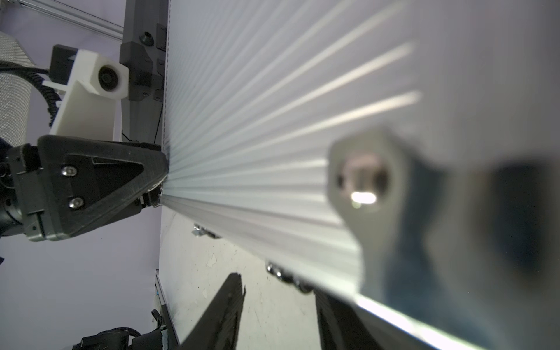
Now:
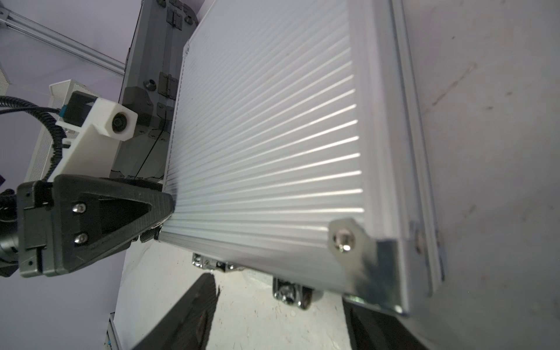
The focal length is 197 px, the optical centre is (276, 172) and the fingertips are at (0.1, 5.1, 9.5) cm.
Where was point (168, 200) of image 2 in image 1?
[160, 159]
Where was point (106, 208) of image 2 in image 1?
[102, 169]
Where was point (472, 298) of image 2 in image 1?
out of view
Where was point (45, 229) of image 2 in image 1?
[40, 194]
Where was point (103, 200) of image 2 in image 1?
[103, 164]
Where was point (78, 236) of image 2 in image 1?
[73, 201]
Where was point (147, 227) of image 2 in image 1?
[142, 190]
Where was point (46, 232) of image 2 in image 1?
[42, 197]
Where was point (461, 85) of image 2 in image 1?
out of view
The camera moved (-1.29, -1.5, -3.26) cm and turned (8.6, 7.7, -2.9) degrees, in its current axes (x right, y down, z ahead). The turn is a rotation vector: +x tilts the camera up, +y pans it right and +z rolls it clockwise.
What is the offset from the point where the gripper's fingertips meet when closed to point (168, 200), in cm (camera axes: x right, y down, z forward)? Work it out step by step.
Same point in image 1: (160, 159)
Lens distortion: small
Without the rotation = (160, 159) rotated by (-8.6, -7.7, 2.9) degrees = (121, 182)
Disparity in x = 121 - 168 = -47 px
Pixels from centre = 121 - 276 = -155 px
Depth = (focal length · move right - pixels from centre · move ahead) / disparity = (197 · (-1.29) - (-155) · (-3.26)) / (-47) = (-254.13 - 505.3) / (-47) = -759.43 / (-47) = 16.2 cm
Right of the camera ≈ -9.0 cm
Down from the camera ≈ 2.1 cm
From the fingertips = (right, down, depth) - fingertips = (-9.0, 2.1, 16.2) - (0.1, 5.1, 9.5) = (-9.1, -3.0, 6.7) cm
Between the fingers? no
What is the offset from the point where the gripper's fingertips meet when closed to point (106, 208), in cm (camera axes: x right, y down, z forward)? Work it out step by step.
Same point in image 1: (102, 169)
Lens distortion: small
Without the rotation = (102, 169) rotated by (-8.6, -7.7, 2.9) degrees = (46, 190)
Disparity in x = 46 - 106 = -60 px
Pixels from centre = 46 - 276 = -230 px
Depth = (focal length · move right - pixels from centre · move ahead) / disparity = (197 · (-1.29) - (-230) · (-3.26)) / (-60) = (-254.13 - 749.8) / (-60) = -1003.93 / (-60) = 16.7 cm
Right of the camera ≈ -14.5 cm
Down from the camera ≈ 2.8 cm
From the fingertips = (right, down, depth) - fingertips = (-14.5, 2.8, 16.7) - (0.1, 5.1, 9.5) = (-14.6, -2.3, 7.2) cm
Between the fingers? no
